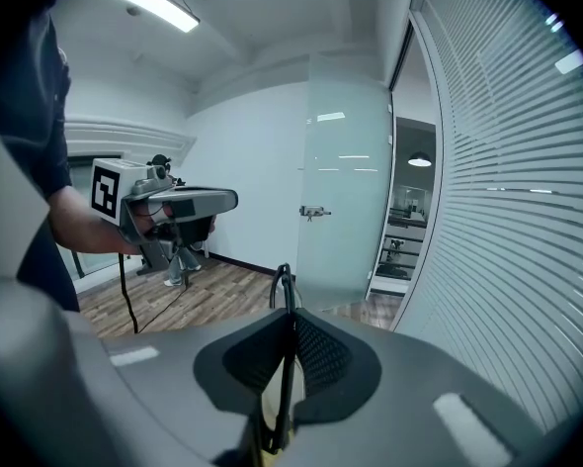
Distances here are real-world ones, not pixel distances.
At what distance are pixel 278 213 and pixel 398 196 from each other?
5.393 feet

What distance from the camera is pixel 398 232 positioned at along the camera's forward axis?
159.4 cm

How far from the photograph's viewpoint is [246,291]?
5.413 feet

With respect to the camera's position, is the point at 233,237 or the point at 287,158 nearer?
the point at 287,158

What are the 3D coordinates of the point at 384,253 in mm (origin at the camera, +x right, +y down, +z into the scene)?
(1193, 256, 1716)

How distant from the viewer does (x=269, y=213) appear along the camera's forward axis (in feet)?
6.04

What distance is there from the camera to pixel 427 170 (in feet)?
5.21

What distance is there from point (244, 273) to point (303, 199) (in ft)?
4.82

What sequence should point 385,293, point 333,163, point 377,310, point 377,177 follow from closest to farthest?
point 333,163 < point 377,177 < point 377,310 < point 385,293

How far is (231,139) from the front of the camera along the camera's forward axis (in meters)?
1.78

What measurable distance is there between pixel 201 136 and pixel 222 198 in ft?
8.90

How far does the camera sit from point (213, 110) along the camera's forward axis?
178.4 centimetres

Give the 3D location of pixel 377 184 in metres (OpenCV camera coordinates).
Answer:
(0.796, -0.455, 1.232)

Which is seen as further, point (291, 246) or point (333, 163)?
point (291, 246)

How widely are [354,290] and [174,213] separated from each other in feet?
5.62

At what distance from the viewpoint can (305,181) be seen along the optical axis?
3.337ft

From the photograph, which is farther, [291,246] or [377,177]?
[291,246]

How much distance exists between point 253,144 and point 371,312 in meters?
2.40

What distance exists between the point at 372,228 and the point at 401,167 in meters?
1.15

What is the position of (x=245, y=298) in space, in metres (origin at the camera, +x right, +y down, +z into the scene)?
(-0.507, 0.711, 1.528)

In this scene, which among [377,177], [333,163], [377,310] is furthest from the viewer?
[377,310]

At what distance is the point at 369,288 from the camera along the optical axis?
5.136 feet

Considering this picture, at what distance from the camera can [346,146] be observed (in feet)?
3.41
